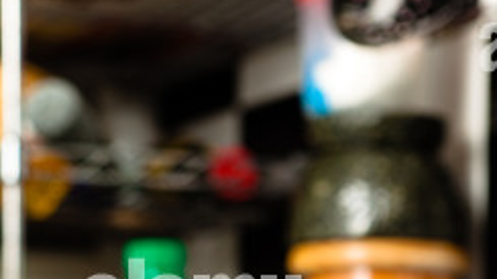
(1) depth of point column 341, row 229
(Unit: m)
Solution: Approximately 1.659 m.
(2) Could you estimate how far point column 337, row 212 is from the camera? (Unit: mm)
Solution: Approximately 1663 mm.
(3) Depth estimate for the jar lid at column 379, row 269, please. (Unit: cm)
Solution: Approximately 165.3 cm.
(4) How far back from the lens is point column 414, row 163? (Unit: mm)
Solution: Approximately 1677 mm.
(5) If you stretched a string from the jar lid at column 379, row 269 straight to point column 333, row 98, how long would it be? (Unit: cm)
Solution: Approximately 16.2 cm.
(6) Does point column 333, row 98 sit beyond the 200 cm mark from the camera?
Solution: No.
